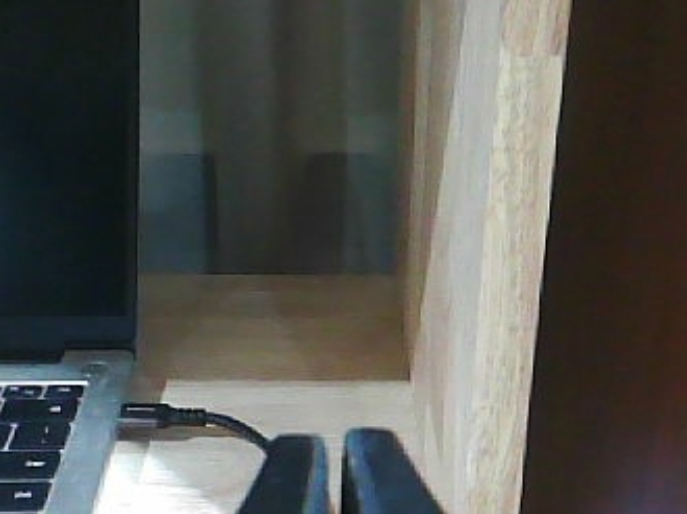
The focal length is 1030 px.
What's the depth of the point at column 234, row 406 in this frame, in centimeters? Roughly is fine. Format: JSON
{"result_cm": 48}
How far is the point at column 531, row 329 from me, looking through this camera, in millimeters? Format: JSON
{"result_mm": 300}
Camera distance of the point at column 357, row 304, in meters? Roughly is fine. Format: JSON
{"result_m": 0.58}
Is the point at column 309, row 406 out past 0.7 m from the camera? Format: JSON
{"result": false}
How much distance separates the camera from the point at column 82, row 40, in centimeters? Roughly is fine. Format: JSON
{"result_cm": 51}
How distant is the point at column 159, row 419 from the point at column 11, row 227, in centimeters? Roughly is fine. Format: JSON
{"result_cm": 13}
